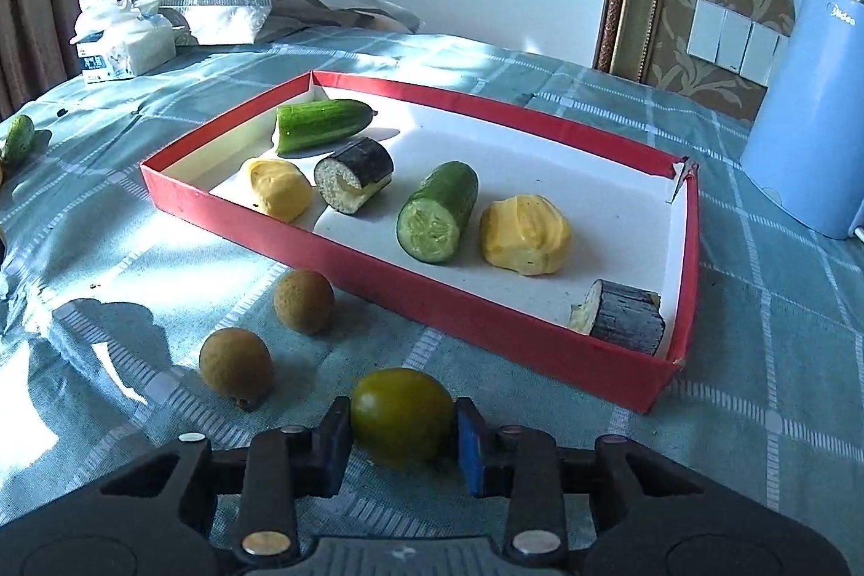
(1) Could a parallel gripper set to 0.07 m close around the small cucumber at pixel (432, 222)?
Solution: Yes.
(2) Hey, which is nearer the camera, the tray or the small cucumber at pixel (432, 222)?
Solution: small cucumber
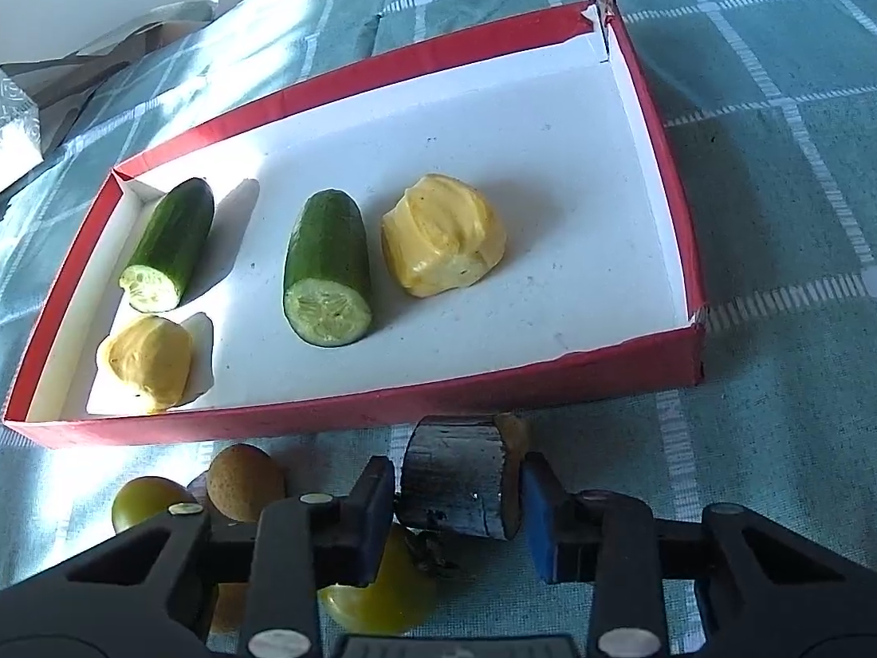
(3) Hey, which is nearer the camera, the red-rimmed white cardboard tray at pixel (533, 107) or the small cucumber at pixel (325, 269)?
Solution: small cucumber
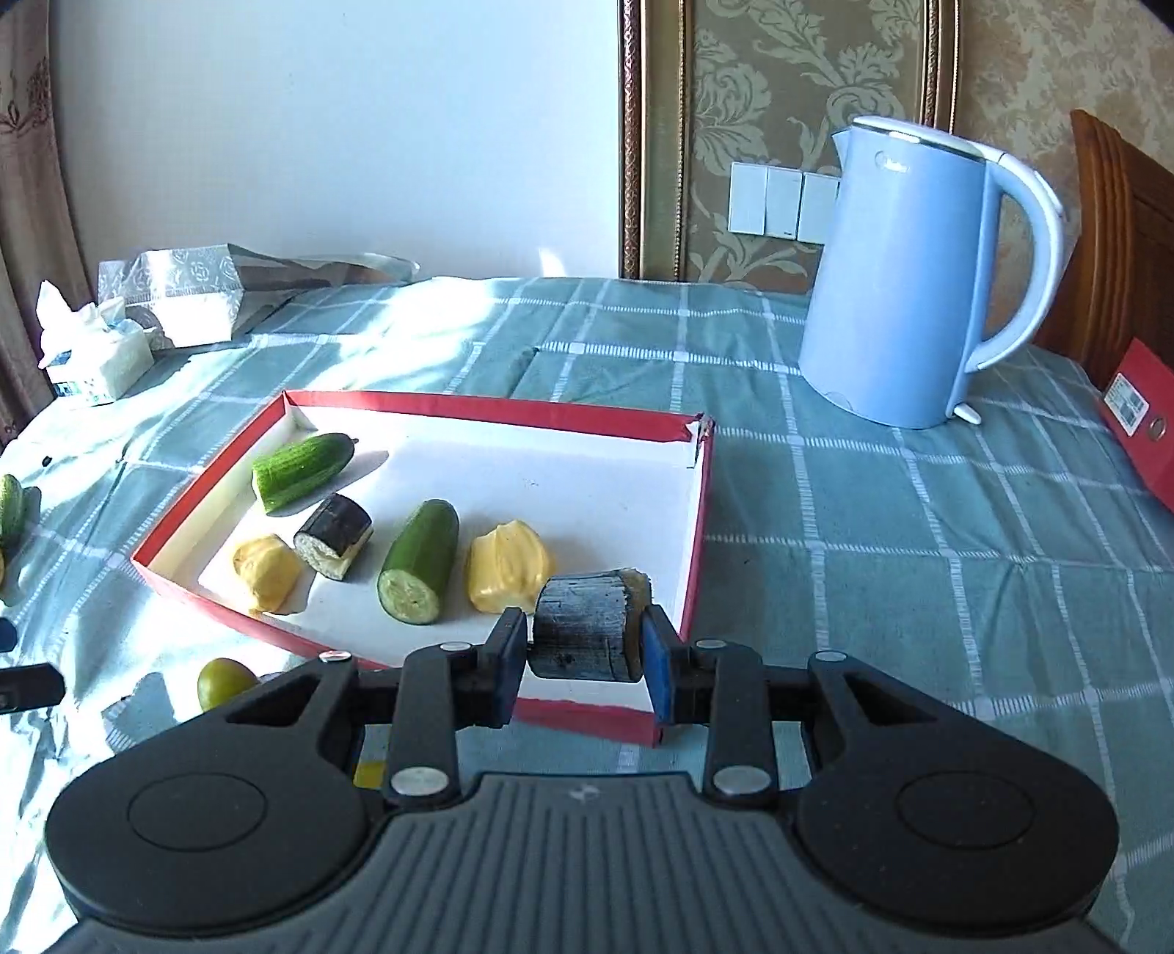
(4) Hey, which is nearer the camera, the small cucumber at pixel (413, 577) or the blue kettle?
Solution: small cucumber
